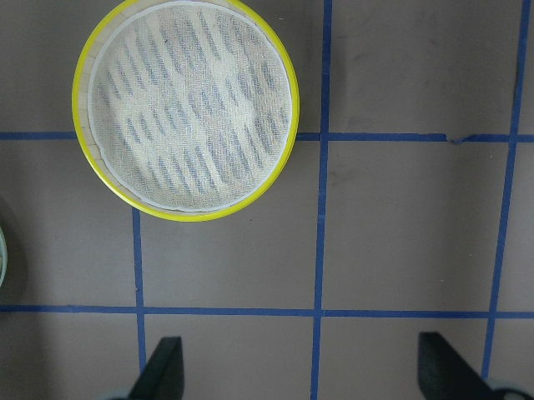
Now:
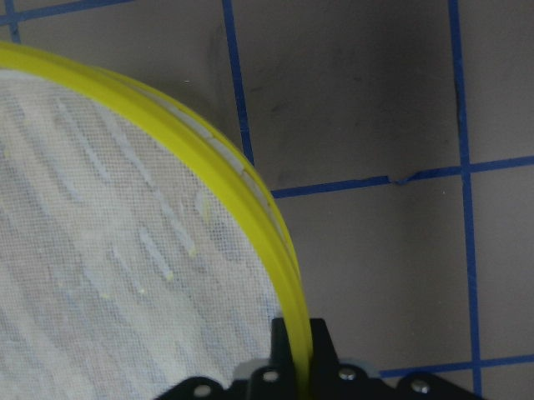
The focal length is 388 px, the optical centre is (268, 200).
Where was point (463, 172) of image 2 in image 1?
[510, 140]
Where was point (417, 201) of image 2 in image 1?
[467, 161]
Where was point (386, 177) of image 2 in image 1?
[444, 135]
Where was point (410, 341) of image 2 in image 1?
[438, 287]
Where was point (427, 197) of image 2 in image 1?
[476, 159]
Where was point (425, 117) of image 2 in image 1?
[486, 86]
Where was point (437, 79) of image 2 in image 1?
[503, 54]
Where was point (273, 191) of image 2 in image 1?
[342, 133]
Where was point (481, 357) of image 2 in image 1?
[497, 309]
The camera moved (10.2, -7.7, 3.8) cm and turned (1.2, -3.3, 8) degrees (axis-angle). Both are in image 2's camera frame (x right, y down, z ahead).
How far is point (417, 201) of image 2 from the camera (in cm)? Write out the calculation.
Same point in image 1: (467, 161)
Lens distortion: small
Without the rotation = (467, 161) rotated by (-1.2, 3.3, -8) degrees = (488, 138)
Parallax in x = 488 - 417 = 71 px
Pixels from centre = 488 - 268 = 220 px
Depth = (focal length × move right - pixels from centre × move ahead) / parallax = (388 × 10.2 - 220 × 3.8) / 71 = (3957.6 - 836) / 71 = 3121.6 / 71 = 44.0 cm
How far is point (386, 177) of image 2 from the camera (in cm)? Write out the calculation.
Same point in image 1: (444, 135)
Lens distortion: small
Without the rotation = (444, 135) rotated by (-1.2, 3.3, -8) degrees = (460, 116)
Parallax in x = 460 - 386 = 74 px
Pixels from centre = 460 - 268 = 192 px
Depth = (focal length × move right - pixels from centre × move ahead) / parallax = (388 × 10.2 - 192 × 3.8) / 74 = (3957.6 - 729.6) / 74 = 3228 / 74 = 43.6 cm
